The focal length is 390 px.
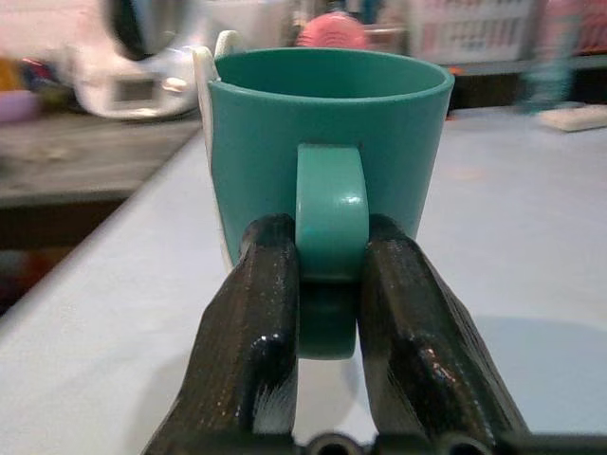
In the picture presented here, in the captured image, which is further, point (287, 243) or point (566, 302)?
point (566, 302)

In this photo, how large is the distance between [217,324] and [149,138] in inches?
28.64

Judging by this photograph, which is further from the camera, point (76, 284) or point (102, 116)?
point (102, 116)

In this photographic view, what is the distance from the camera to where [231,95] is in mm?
97

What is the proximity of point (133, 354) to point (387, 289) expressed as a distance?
197mm

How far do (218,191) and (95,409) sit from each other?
137 mm

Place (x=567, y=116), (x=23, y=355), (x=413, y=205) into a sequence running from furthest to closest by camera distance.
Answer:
(x=567, y=116)
(x=23, y=355)
(x=413, y=205)

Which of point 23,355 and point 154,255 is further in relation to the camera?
point 154,255

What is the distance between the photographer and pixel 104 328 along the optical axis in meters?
0.238

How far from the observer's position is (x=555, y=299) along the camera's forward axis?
236 millimetres

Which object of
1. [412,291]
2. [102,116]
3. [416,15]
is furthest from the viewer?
[102,116]

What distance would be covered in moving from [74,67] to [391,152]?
1.193m

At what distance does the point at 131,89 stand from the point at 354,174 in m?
0.895

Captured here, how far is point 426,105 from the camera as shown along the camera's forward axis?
103mm

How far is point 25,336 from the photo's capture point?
0.236 meters

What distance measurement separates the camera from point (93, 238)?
0.358 meters

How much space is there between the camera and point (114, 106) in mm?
837

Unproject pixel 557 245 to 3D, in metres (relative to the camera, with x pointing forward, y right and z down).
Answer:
(0.292, 0.195, 0.018)

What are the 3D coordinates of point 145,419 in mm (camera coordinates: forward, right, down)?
(177, -72, 91)

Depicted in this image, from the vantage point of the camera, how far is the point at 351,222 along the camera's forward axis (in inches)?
3.04

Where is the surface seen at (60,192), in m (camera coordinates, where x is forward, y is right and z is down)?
(0.493, -0.311, -0.037)

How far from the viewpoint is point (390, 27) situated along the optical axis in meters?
0.748

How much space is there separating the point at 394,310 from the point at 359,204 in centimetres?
2.5
